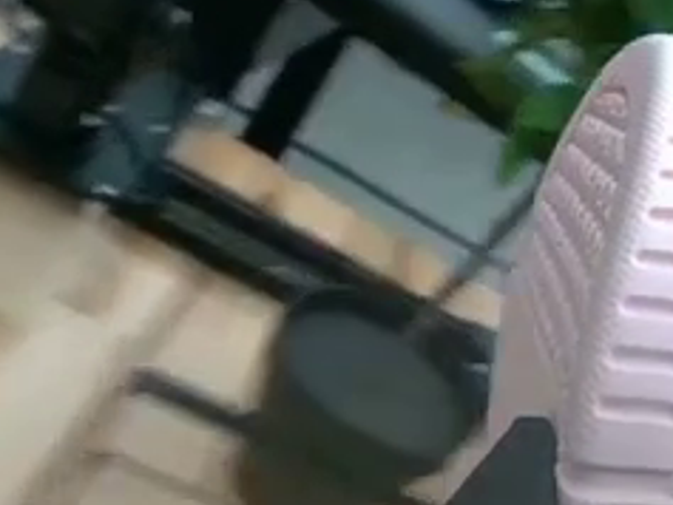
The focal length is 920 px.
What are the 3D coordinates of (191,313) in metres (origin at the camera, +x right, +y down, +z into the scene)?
(-0.085, 0.038, 0.598)

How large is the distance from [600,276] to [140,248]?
1.809 feet

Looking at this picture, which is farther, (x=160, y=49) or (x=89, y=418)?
(x=160, y=49)

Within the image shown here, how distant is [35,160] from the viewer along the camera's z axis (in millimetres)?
616

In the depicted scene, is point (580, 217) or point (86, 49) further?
point (86, 49)

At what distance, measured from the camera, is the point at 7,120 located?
0.625 metres

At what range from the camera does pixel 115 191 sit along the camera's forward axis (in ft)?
2.066

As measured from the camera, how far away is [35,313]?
21.12 inches

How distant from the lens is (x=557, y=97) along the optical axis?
339 millimetres

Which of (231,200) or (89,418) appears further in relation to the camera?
(231,200)

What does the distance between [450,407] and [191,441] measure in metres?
0.140

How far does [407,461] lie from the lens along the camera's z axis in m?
0.437

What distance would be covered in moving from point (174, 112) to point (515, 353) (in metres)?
0.585

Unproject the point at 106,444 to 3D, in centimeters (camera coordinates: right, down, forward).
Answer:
(-11.0, 9.6, 48.6)

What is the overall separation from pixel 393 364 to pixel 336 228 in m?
0.269

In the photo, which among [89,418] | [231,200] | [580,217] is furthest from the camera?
[231,200]

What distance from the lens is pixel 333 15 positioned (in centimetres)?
89.1

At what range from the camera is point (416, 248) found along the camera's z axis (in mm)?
783

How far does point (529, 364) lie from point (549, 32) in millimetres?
245

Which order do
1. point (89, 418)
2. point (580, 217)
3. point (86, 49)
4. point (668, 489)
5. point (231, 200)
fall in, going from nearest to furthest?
point (668, 489)
point (580, 217)
point (89, 418)
point (86, 49)
point (231, 200)

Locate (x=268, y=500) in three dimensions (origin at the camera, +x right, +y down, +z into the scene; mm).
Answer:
(-32, 127, 482)

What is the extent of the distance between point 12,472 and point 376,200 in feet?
7.270

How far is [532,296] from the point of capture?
0.415 ft
